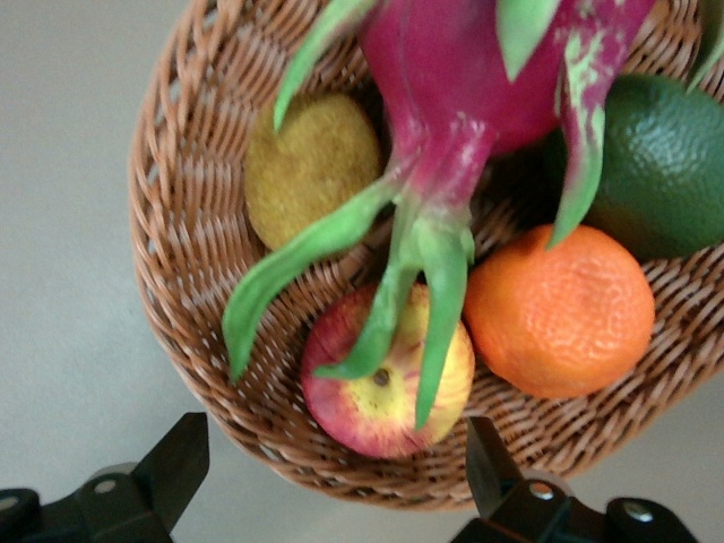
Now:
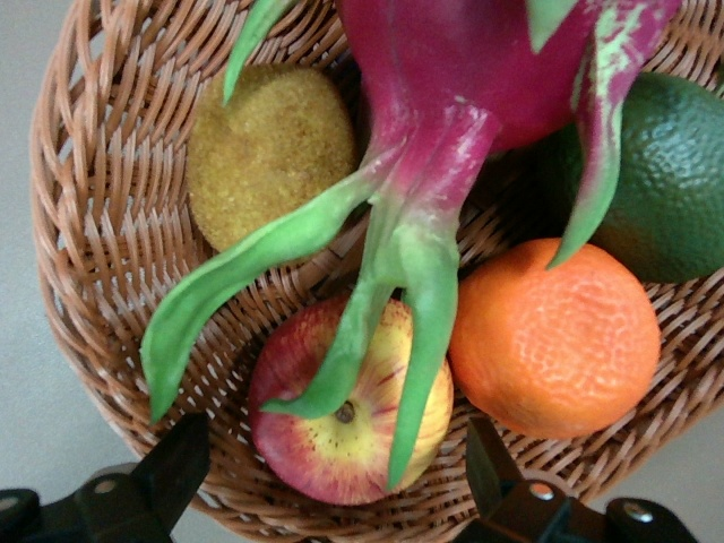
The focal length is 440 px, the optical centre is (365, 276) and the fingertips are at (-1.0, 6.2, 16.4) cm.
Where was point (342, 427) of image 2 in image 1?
[379, 390]
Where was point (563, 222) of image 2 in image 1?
[555, 210]
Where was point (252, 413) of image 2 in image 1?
[306, 380]
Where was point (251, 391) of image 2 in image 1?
[304, 364]
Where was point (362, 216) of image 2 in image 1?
[390, 215]
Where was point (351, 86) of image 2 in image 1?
[375, 103]
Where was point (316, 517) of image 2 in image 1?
[361, 471]
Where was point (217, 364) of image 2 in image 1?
[273, 346]
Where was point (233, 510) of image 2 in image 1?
[292, 463]
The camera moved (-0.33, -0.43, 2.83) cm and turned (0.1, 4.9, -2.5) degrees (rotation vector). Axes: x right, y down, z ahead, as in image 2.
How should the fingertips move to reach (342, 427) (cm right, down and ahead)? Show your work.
In image 1: (379, 390)
Lens distortion: small
With the camera's turn undone = (379, 390) rotated by (-0.1, -4.9, 2.5) degrees = (336, 391)
Disparity in y = 391 − 427 = -36 px
Pixels from centre = 391 − 276 = 115 px
Depth = (focal length × move down − pixels from centre × move ahead) ÷ disparity = (440 × (-0.43) − 115 × 2.83) ÷ (-36) = (-189.2 − 325.45) ÷ (-36) = -514.65 ÷ (-36) = 14.3 cm
Right of the camera = (x − centre x) × depth ÷ focal length = (342 − 365) × 14.3 ÷ 440 = -0.7 cm
Down from the camera = (y − centre y) × depth ÷ focal length = (427 − 276) × 14.3 ÷ 440 = 4.9 cm
From the fingertips = (right, down, depth) − fingertips = (-0.7, 4.9, 14.3) − (-1.0, 6.2, 16.4) = (0.3, -1.3, -2.1) cm
Between the fingers? maybe
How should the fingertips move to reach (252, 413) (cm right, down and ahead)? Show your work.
In image 1: (306, 380)
Lens distortion: small
With the camera's turn undone = (306, 380) rotated by (-0.1, -4.9, 2.5) degrees = (263, 379)
Disparity in y = 379 − 413 = -34 px
Pixels from centre = 379 − 276 = 103 px
Depth = (focal length × move down − pixels from centre × move ahead) ÷ disparity = (440 × (-0.43) − 103 × 2.83) ÷ (-34) = (-189.2 − 291.49) ÷ (-34) = -480.69 ÷ (-34) = 14.1 cm
Right of the camera = (x − centre x) × depth ÷ focal length = (252 − 365) × 14.1 ÷ 440 = -3.6 cm
Down from the camera = (y − centre y) × depth ÷ focal length = (413 − 276) × 14.1 ÷ 440 = 4.4 cm
From the fingertips = (right, down, depth) − fingertips = (-3.6, 4.4, 14.1) − (-1.0, 6.2, 16.4) = (-2.6, -1.8, -2.3) cm
Between the fingers? no
